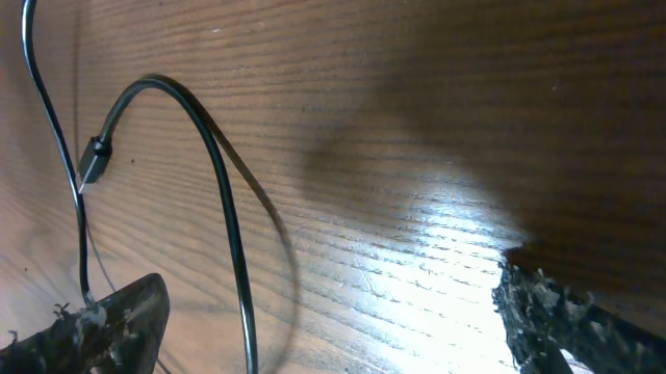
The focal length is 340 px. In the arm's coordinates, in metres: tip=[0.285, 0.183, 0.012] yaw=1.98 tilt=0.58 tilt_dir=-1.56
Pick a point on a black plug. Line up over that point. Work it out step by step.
Black plug: pixel (96, 157)
Where the gripper would land: (373, 269)
Error right in the image: about -0.174 m
Error up in the image: about 0.030 m
Image right, in the arm's axes = (cos(yaw), sin(yaw)) = (cos(1.98), sin(1.98)) = (-0.398, 0.917)
Image up, in the arm's axes = (-sin(yaw), cos(yaw)) = (-0.917, -0.398)
Move = error right * image right + error up * image up = -0.174 * (-0.398, 0.917) + 0.030 * (-0.917, -0.398) = (0.042, -0.171) m
New position = tip + move = (0.285, 0.183) + (0.042, -0.171) = (0.327, 0.012) m
Distance to move = sqrt(0.042^2 + (-0.171)^2) = 0.176 m
Already lined up (within 0.02 m)? 0.176 >= 0.02, so no
